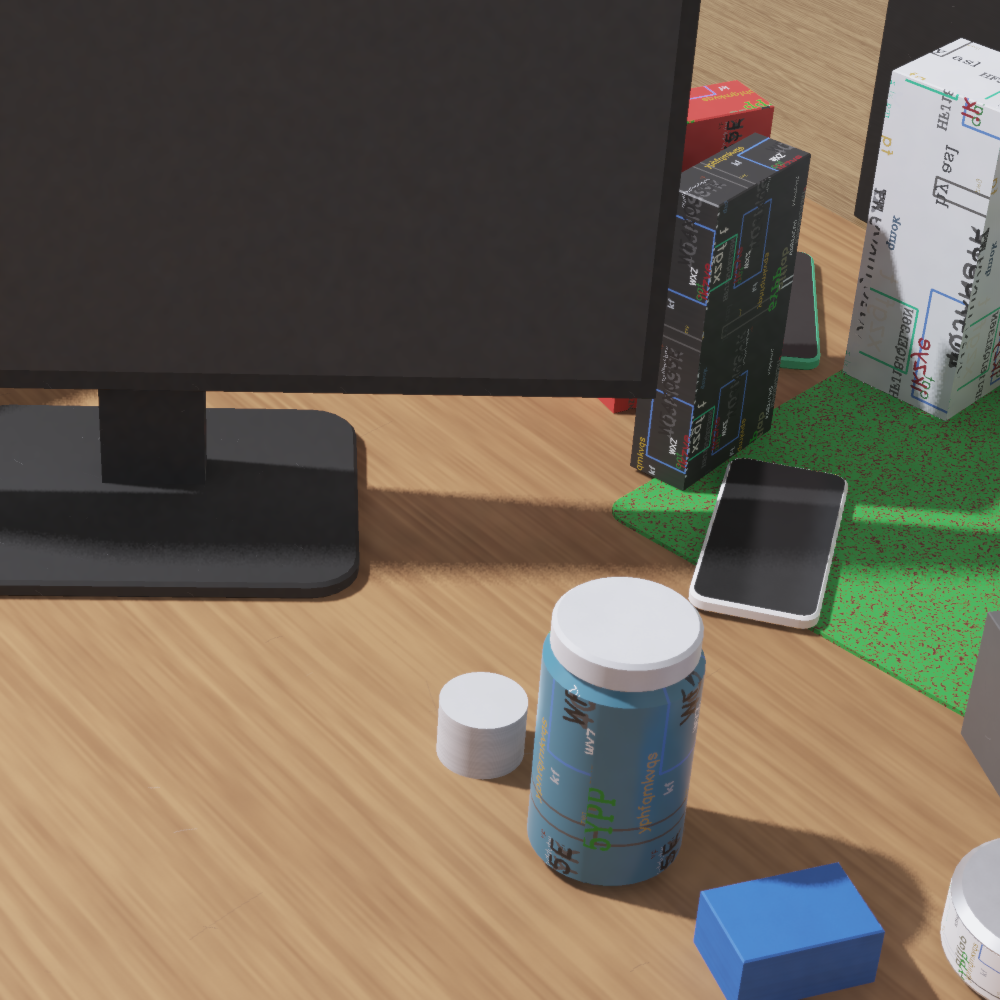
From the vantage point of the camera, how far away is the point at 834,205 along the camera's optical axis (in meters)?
3.120

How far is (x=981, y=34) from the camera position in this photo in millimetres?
2821

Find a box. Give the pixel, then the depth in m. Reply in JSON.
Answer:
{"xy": [788, 935], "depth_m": 0.974}

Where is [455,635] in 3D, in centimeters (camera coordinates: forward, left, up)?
(118.1, 2.3, -6.9)

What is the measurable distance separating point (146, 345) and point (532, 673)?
26.1cm

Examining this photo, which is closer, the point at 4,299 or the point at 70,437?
the point at 4,299

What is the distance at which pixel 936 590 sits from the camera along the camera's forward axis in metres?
1.233

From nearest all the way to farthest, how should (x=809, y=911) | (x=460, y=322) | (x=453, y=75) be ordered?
1. (x=809, y=911)
2. (x=453, y=75)
3. (x=460, y=322)

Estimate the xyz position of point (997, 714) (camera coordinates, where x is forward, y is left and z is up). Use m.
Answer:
(1.092, -0.233, -0.100)

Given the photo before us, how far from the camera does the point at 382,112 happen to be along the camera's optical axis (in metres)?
1.133

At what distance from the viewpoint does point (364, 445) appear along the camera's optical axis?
4.332 ft

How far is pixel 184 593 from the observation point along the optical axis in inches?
46.84

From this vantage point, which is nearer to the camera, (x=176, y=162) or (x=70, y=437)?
(x=176, y=162)

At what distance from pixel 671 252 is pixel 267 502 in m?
0.255

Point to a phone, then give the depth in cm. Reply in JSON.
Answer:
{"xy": [770, 543], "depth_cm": 124.5}

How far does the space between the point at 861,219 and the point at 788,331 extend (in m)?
1.692

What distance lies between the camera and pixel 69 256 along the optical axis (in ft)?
3.828

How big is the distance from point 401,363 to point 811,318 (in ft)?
1.136

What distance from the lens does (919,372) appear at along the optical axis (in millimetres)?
1372
